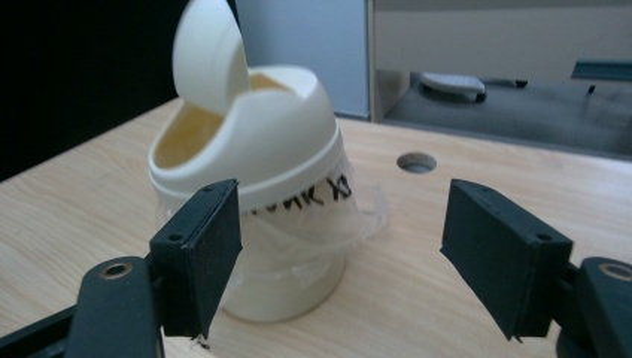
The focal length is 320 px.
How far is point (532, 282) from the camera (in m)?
0.07
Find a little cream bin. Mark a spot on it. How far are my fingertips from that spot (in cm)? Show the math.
Where the fingertips would meet: at (340, 203), depth ~ 11.2 cm
Little cream bin: at (254, 185), depth ~ 18.0 cm
Ahead = object depth - fingertip depth = 18.0 - 11.2 = 6.8 cm
Right of the fingertips ~ -4.3 cm
Down from the fingertips ~ -0.5 cm
Distance = sqrt(ahead**2 + right**2 + down**2) = sqrt(6.8**2 + (-4.3)**2 + (-0.5)**2) = 8.1 cm
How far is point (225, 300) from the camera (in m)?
0.25
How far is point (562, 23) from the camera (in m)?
1.07
